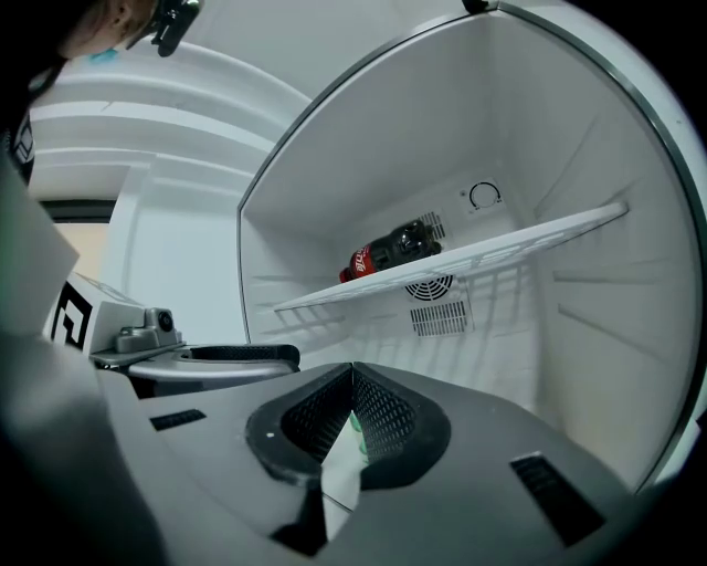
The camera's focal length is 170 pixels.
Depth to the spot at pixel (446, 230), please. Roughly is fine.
24 centimetres
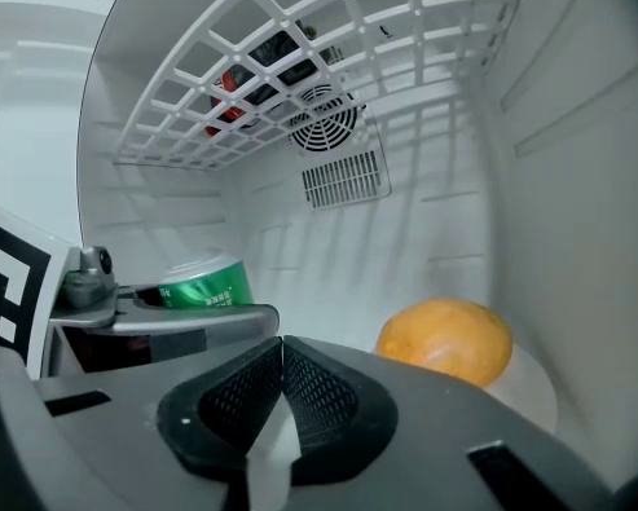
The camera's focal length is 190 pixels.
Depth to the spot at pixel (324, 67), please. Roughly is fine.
10 centimetres
